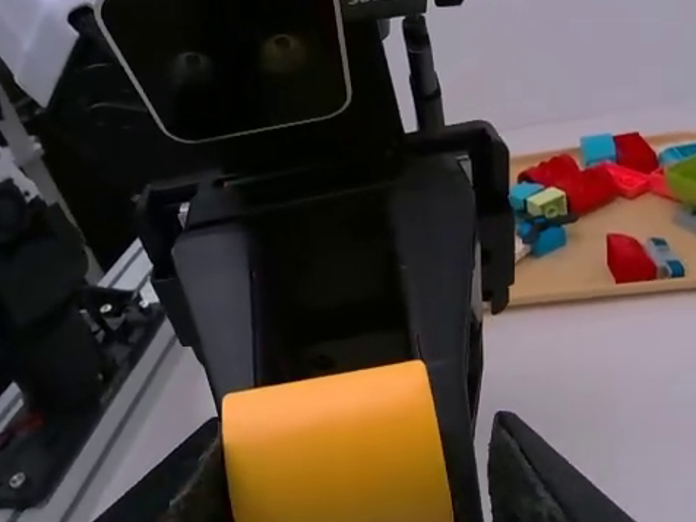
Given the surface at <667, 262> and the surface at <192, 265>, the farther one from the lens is the surface at <667, 262>.
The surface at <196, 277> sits 132 millimetres from the camera.
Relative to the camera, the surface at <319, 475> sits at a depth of 84 millimetres.
